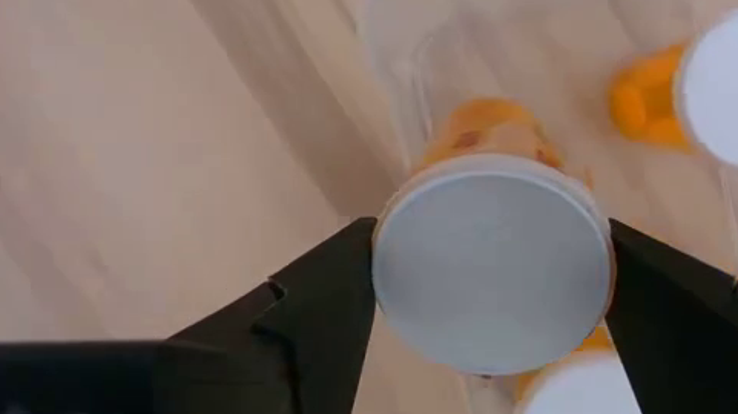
Q: from the fingertips, is the white cap near (494,269) under 3.6 cm away
Answer yes or no.
A: yes
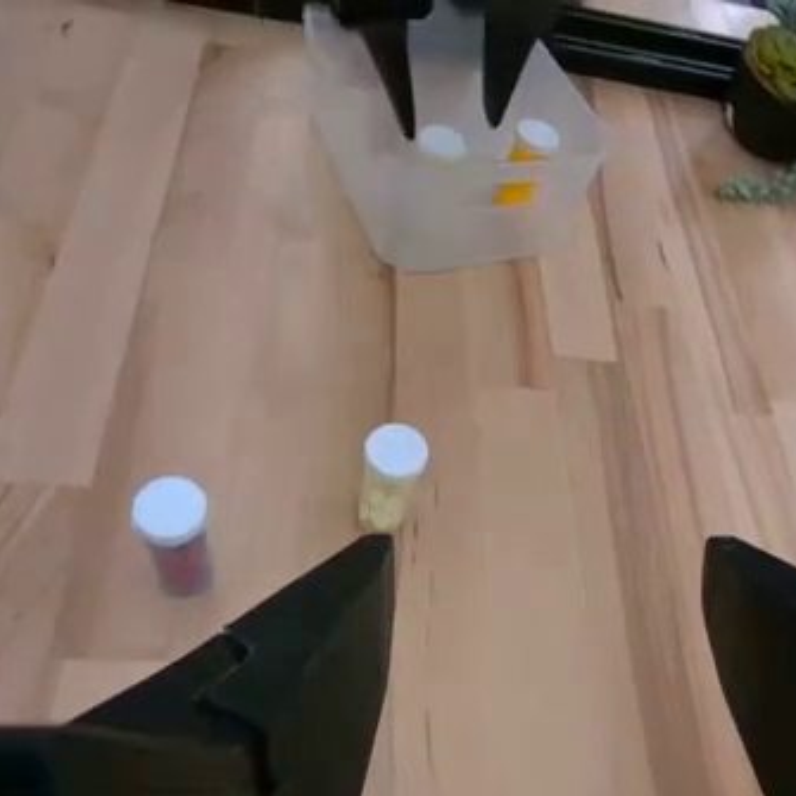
Q: from the fingertips, is the white cap near (172,500) under 40 cm away
Answer yes or no.
A: yes
